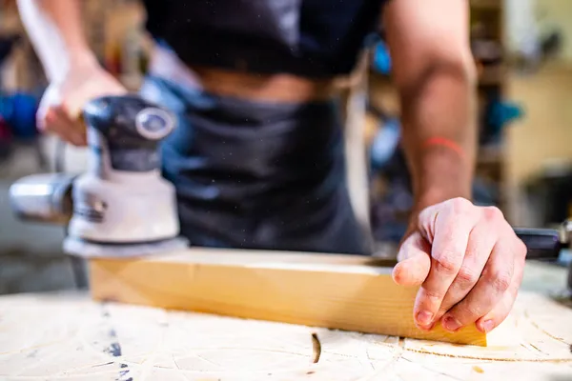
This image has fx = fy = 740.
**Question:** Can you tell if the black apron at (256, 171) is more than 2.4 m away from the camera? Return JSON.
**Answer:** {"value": false}

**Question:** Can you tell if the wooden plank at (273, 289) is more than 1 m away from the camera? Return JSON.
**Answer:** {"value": false}

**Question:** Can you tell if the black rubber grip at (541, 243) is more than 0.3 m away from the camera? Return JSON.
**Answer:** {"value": true}

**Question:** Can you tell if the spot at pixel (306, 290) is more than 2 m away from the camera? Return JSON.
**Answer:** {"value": false}

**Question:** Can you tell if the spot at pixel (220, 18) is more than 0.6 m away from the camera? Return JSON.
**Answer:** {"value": true}

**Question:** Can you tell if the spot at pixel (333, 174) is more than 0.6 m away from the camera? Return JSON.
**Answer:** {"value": true}

